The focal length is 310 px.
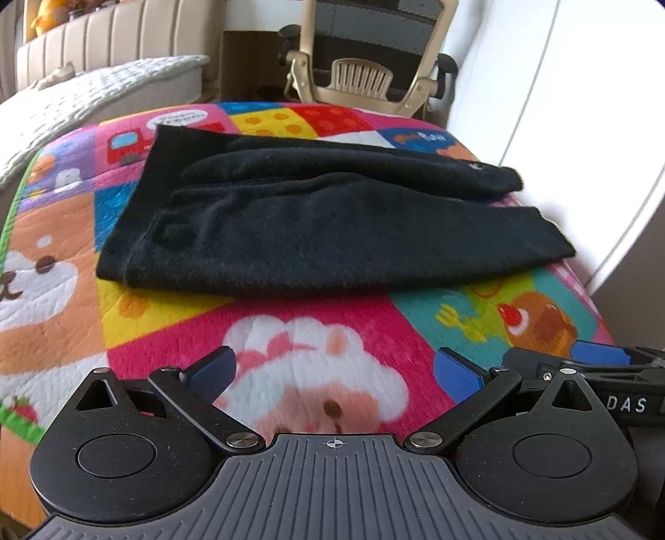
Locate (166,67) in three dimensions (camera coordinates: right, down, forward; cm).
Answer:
(-54.5, -67.7, 74.8)

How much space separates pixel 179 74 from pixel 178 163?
0.877m

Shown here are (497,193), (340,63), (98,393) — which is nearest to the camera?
(98,393)

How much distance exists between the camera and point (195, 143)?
27.9cm

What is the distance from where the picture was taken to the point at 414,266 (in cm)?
22.9

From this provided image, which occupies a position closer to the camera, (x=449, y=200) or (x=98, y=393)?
(x=98, y=393)

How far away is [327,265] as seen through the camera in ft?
0.712

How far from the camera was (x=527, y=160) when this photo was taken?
493mm

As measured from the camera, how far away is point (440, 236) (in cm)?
26.1

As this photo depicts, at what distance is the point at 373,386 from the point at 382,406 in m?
0.013

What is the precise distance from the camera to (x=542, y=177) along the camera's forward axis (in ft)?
1.471

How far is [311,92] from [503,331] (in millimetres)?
919

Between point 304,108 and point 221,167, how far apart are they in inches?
8.98

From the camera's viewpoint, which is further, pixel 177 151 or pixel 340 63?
pixel 340 63

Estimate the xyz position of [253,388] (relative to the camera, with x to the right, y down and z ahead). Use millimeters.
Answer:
(-43, 62, 158)

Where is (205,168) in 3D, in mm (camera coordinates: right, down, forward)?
(-119, -98, 262)

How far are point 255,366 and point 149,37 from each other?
4.722 feet

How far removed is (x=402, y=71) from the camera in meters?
0.843

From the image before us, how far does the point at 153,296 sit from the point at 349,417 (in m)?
0.146

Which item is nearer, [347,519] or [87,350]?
[347,519]

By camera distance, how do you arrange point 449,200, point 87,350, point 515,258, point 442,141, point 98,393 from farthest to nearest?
point 442,141 > point 449,200 > point 515,258 > point 87,350 > point 98,393

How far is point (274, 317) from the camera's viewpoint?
19.3cm

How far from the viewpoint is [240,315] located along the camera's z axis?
189mm
